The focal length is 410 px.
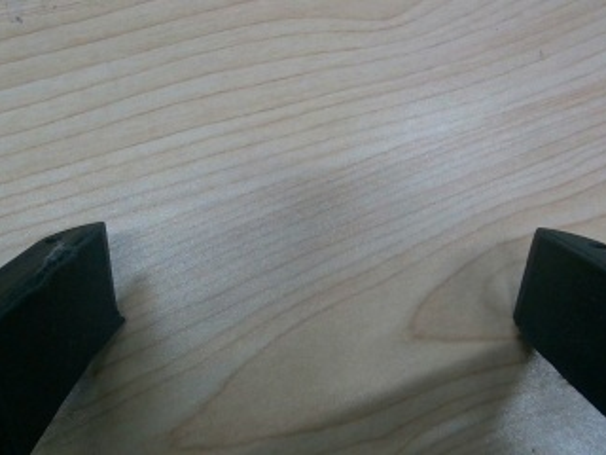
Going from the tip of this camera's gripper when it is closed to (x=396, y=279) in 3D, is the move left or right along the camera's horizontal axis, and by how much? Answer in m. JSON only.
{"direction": "right", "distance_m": 0.020}

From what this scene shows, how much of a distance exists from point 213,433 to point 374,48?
119 millimetres

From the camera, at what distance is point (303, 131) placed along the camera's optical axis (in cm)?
11.8

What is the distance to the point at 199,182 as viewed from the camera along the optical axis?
0.357 ft

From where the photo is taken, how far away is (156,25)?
13.3 cm

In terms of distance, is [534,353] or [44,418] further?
[534,353]

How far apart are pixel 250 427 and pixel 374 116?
0.088 metres

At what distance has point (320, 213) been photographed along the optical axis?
0.353 feet

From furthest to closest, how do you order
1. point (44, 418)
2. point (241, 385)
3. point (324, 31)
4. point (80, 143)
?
point (324, 31) > point (80, 143) > point (241, 385) > point (44, 418)

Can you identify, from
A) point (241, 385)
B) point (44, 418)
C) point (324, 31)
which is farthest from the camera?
point (324, 31)

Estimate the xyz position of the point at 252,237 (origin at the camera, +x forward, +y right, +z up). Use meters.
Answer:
(0.103, -0.013, -0.003)

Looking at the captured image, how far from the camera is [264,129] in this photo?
0.117 metres

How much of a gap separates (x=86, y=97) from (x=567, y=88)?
0.479 feet

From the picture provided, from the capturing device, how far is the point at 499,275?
103 millimetres

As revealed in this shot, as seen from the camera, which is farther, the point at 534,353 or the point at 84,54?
the point at 84,54

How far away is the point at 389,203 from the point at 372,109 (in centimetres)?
3.2

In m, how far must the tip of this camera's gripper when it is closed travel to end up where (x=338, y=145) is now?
0.032

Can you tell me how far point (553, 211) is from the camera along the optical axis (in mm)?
112

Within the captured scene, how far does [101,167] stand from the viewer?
109 mm

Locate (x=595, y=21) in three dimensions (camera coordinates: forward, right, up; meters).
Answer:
(0.144, 0.098, 0.069)

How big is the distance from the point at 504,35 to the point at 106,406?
0.519 ft

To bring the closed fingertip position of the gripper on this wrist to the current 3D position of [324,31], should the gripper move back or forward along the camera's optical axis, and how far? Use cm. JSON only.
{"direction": "forward", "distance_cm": 2.1}

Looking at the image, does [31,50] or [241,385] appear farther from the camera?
[31,50]

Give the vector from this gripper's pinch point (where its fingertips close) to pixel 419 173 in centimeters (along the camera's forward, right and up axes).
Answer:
(0.0, 2.9, 2.2)

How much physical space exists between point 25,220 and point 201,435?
0.228 ft

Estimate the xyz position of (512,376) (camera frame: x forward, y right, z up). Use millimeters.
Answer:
(94, 46, -33)

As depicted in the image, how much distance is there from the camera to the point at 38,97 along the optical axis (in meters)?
0.117
